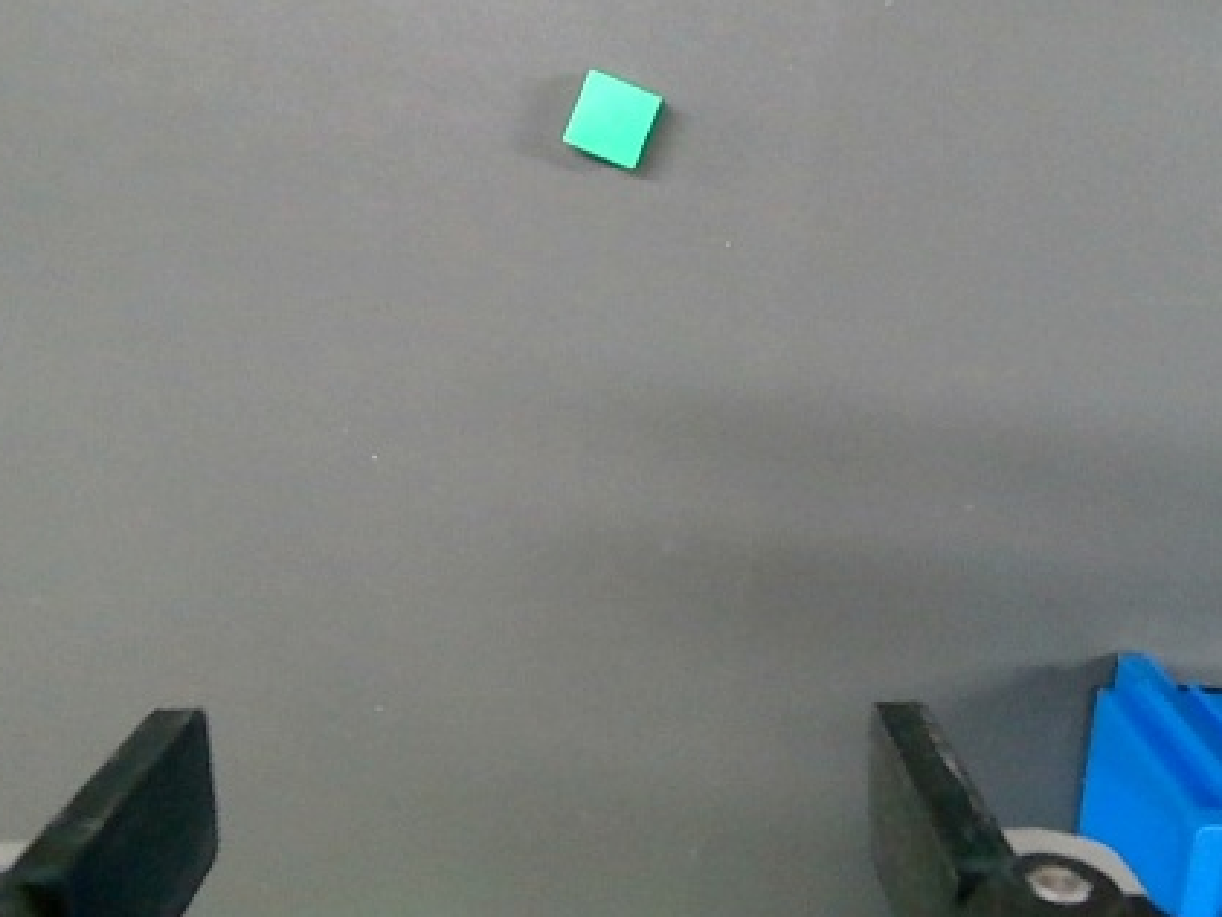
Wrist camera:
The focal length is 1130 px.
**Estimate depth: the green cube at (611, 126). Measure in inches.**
20.6 inches.

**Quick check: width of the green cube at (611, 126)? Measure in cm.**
3.7 centimeters.

